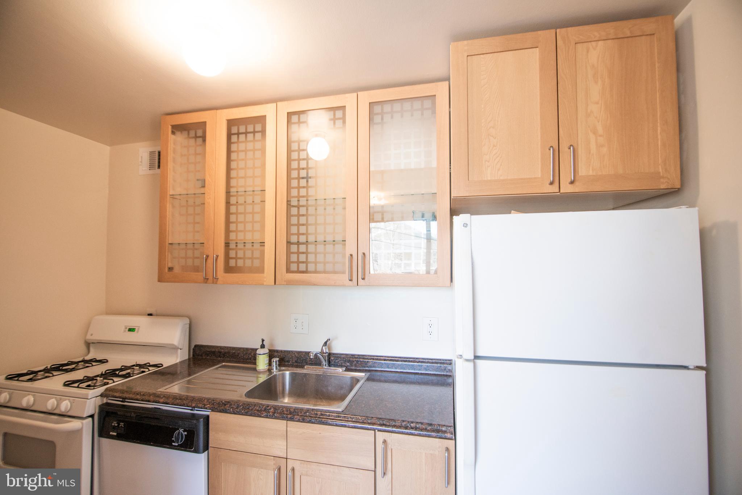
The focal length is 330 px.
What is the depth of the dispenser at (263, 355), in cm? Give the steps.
Endpoints: (263, 338), (262, 371)
Actual span: about 19.3 cm
Span in the image = sqrt((263 - 262)^2 + (371 - 338)^2) = 33 px
Depth = focal length * actual span / span in the image = 330 * 19.3 / 33 = 193.0 cm
